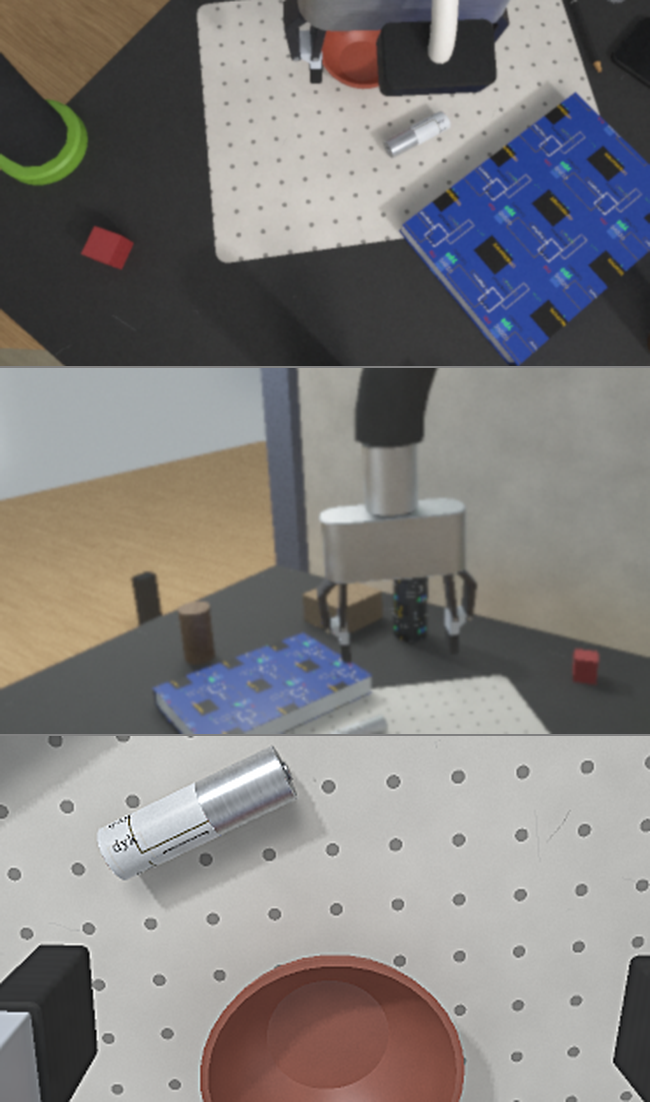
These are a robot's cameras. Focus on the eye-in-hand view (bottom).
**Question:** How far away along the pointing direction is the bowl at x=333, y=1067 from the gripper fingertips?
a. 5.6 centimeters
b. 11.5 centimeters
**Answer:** b

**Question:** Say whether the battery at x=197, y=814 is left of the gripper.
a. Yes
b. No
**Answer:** a

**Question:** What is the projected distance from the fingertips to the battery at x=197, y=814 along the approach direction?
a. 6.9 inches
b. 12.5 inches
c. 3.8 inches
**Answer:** c

